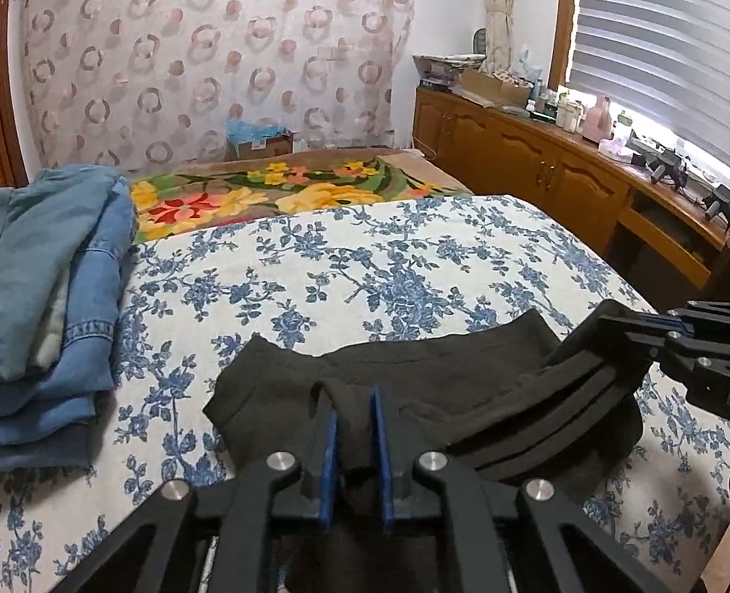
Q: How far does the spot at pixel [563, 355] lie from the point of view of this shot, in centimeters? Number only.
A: 17.4
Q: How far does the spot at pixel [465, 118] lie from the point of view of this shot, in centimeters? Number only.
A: 168.2
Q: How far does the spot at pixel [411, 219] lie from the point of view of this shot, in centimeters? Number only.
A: 37.7
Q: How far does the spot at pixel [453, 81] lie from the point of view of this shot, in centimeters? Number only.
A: 171.9
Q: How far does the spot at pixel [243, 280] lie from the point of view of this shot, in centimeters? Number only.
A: 27.8
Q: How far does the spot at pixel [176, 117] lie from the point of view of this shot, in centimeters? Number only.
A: 153.3
